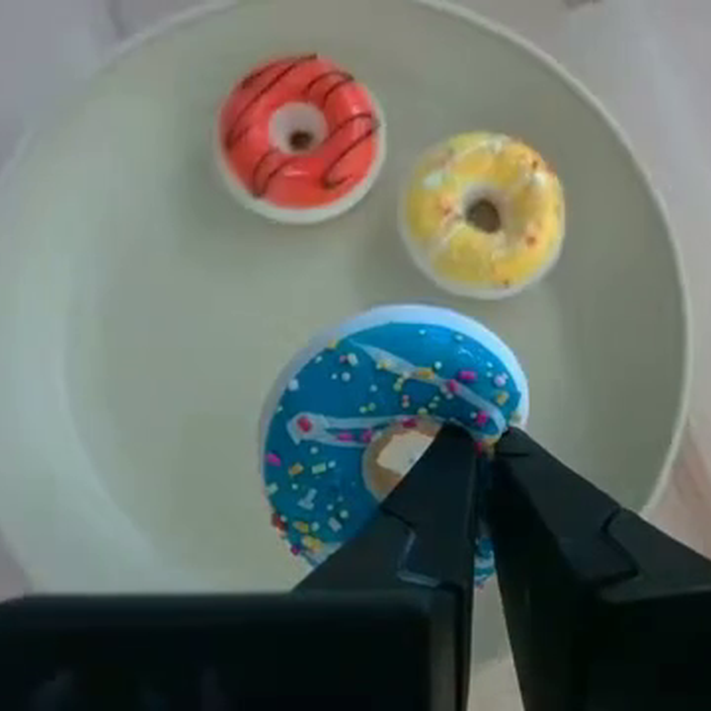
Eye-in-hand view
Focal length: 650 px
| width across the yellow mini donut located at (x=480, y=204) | 4.8 cm |
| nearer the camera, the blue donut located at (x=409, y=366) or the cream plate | the blue donut |
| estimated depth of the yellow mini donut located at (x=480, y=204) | 19.1 cm |
